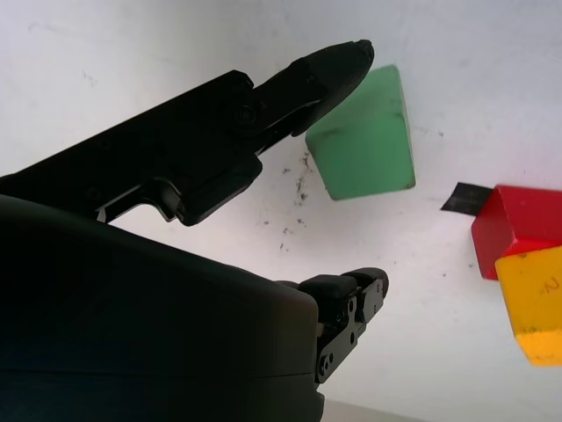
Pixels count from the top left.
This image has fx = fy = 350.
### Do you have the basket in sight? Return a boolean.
false

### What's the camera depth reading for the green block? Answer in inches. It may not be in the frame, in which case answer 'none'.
~6.5 in

